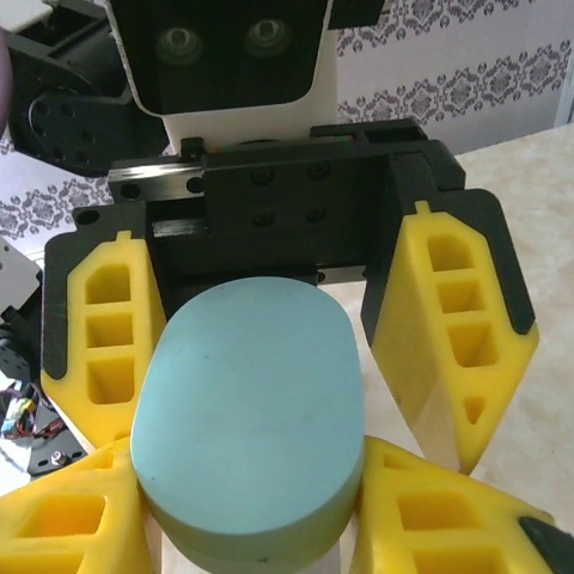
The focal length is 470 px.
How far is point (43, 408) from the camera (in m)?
0.507
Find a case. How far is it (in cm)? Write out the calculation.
Pixel: (250, 407)
Edges: (133, 425), (364, 425)
Size in pixels = 364 − 133 = 231 px
Physical size ≈ 3.8 cm
Depth = focal length × physical size ÷ size in pixels = 470 × 3.8 ÷ 231 = 7.7 cm
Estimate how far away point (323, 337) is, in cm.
8.9
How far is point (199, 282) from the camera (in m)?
0.150
